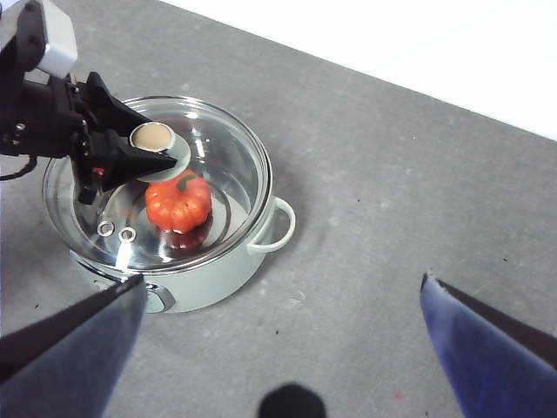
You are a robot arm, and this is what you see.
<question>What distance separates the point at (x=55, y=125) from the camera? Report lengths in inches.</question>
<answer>13.5 in</answer>
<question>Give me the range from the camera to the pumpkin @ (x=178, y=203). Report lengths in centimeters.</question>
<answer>45.5 cm</answer>
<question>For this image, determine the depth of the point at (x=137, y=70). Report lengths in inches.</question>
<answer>28.2 in</answer>
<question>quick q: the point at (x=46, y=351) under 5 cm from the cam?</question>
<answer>No</answer>
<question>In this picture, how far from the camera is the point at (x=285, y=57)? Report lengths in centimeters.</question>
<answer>77.5 cm</answer>
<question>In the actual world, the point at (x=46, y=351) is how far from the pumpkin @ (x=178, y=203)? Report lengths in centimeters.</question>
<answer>38.4 cm</answer>
